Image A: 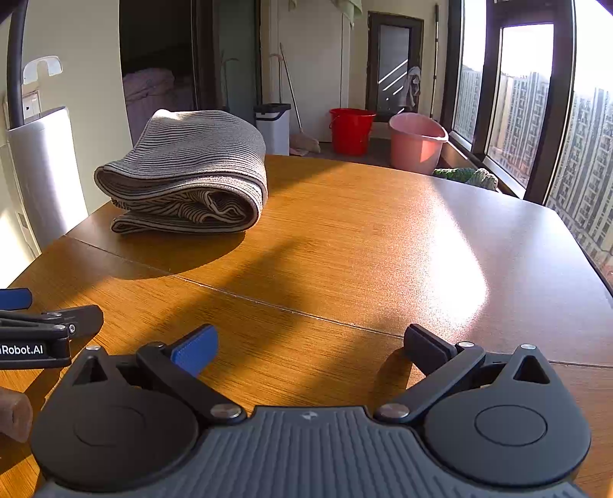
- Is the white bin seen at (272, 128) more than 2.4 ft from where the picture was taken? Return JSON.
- {"answer": true}
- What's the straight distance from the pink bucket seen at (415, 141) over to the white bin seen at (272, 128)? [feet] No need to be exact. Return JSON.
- {"answer_ft": 3}
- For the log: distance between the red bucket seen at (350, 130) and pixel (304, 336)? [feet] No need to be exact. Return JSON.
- {"answer_ft": 7}
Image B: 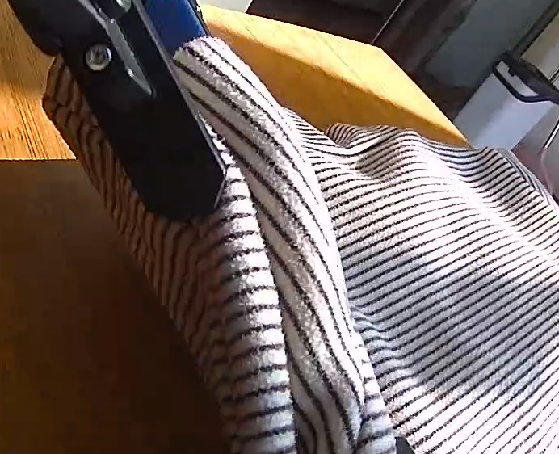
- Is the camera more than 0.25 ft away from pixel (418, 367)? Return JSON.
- {"answer": true}
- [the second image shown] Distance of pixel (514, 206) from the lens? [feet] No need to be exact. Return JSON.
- {"answer_ft": 1}
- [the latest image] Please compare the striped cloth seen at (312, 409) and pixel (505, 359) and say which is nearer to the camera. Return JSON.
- {"answer": "striped cloth seen at (312, 409)"}
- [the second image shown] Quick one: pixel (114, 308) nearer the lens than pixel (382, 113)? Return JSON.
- {"answer": true}
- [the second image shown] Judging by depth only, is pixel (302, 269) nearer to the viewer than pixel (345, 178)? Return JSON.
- {"answer": true}
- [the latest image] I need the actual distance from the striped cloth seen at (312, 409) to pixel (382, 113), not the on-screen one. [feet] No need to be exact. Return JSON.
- {"answer_ft": 1}
